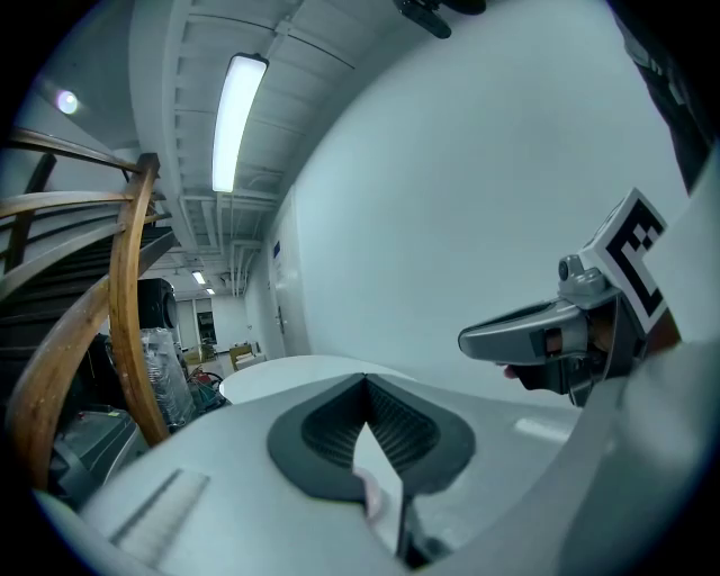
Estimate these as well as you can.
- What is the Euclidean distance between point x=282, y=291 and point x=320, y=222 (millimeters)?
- roughly 942 millimeters
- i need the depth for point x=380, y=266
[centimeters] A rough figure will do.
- roughly 64 centimeters
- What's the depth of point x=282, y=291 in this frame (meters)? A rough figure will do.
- roughly 1.60 meters
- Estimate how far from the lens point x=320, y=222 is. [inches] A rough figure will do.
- roughly 37 inches
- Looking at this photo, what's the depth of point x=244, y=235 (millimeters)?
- roughly 2159 millimeters
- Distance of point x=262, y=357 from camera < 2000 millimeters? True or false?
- false
